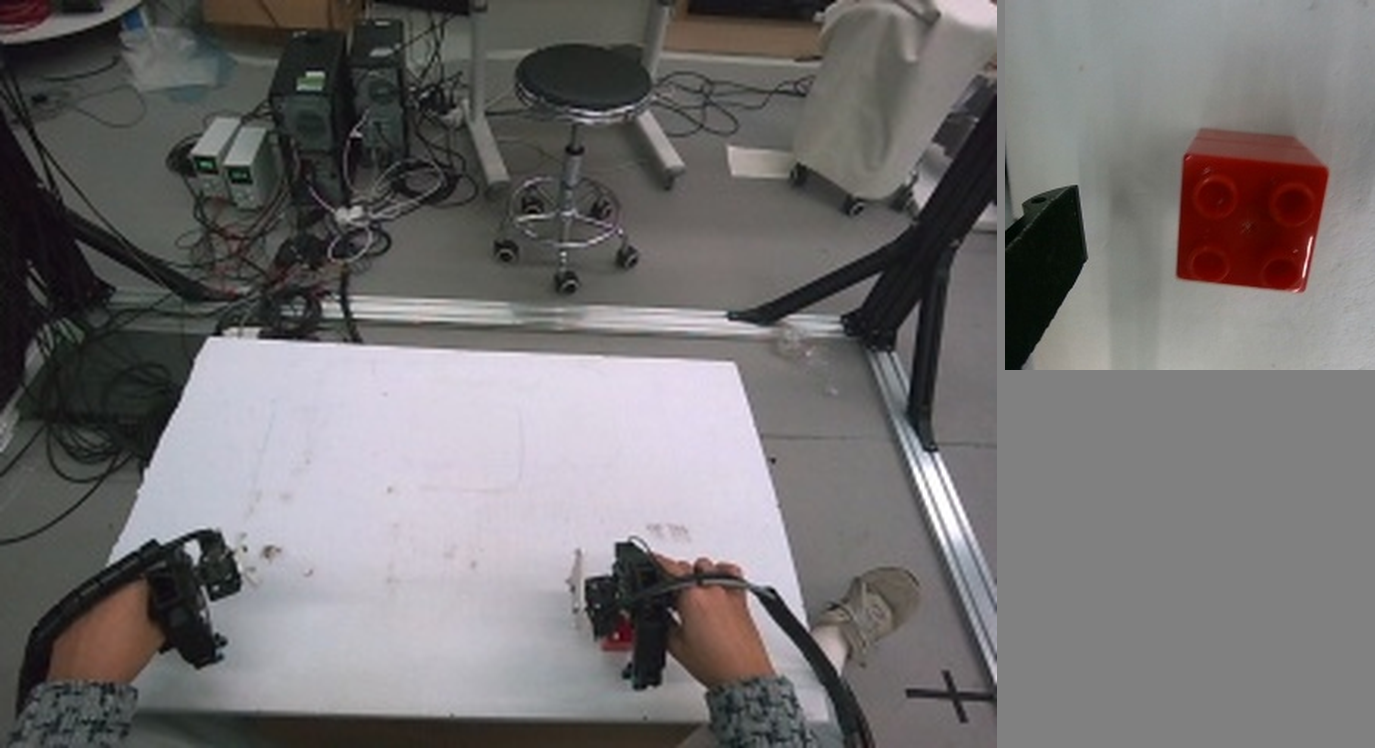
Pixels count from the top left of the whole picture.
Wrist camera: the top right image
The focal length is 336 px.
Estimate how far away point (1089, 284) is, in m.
0.126
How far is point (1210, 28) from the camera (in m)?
0.099
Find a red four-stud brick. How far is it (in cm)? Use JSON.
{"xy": [1249, 210], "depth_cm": 8.5}
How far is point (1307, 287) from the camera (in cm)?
12.2
